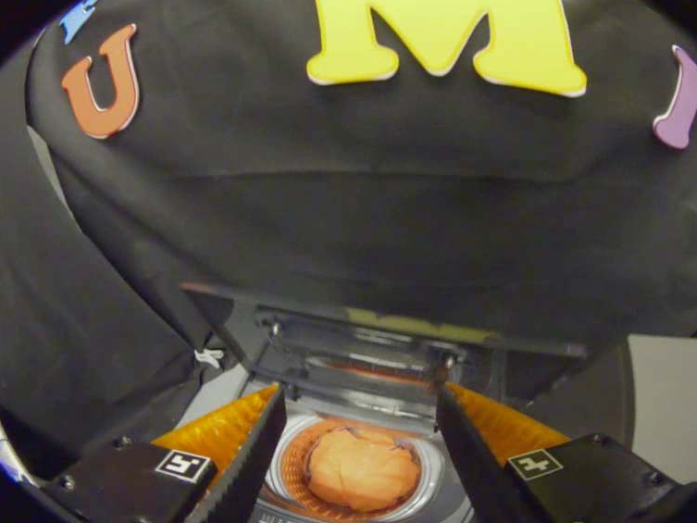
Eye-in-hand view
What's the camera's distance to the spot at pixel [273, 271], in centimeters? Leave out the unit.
70.1
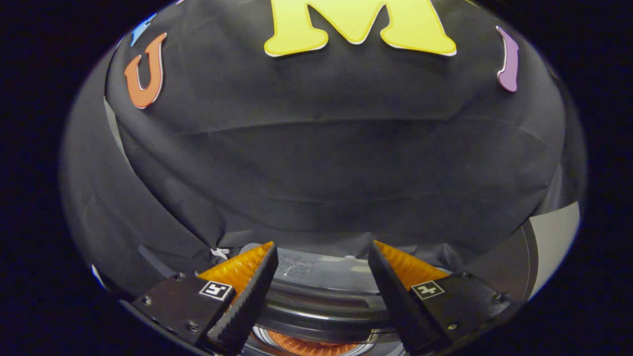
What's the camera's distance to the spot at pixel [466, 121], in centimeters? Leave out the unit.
23.7
